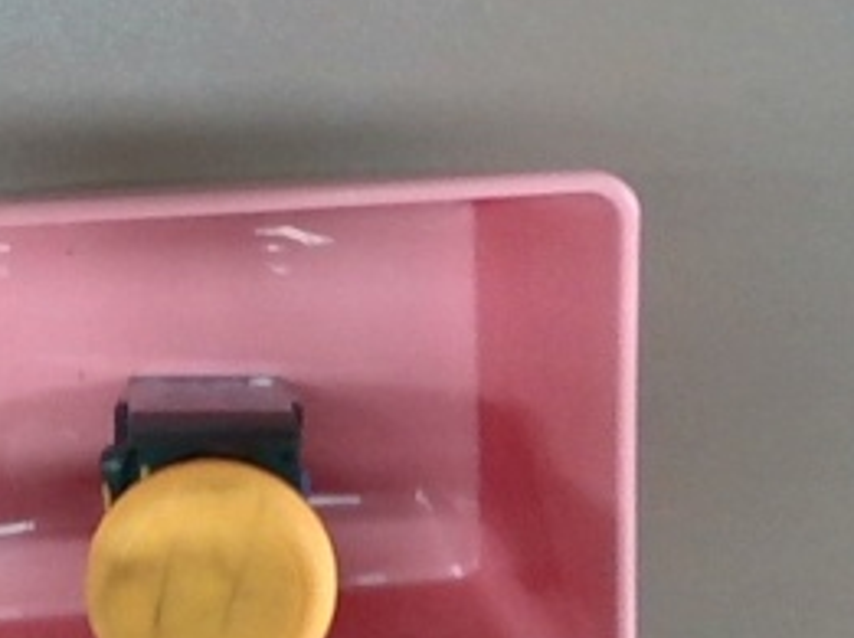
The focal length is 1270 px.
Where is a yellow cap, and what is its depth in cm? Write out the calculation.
Position in the image: (211, 574)
Edges: (86, 584), (335, 584)
Size in pixels = 335 - 86 = 249 px
Real size ≈ 3.8 cm
Distance from the camera = focal length × real size / size in pixels = 1270 × 3.8 / 249 = 19.4 cm
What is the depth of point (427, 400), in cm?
27.9
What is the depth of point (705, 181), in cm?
27.8
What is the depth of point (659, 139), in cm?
27.5
